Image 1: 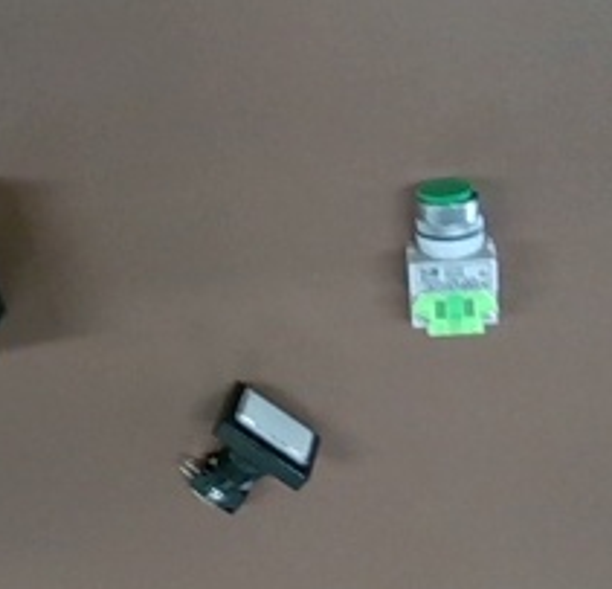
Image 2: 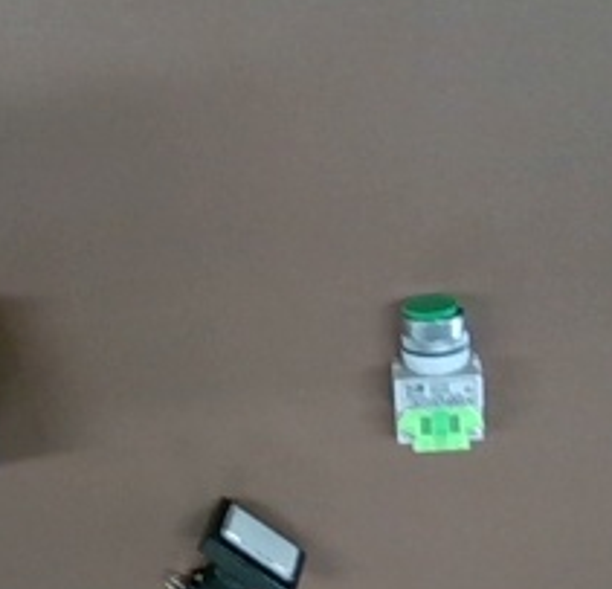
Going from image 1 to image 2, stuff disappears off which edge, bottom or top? Bottom
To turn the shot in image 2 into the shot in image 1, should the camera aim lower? Yes
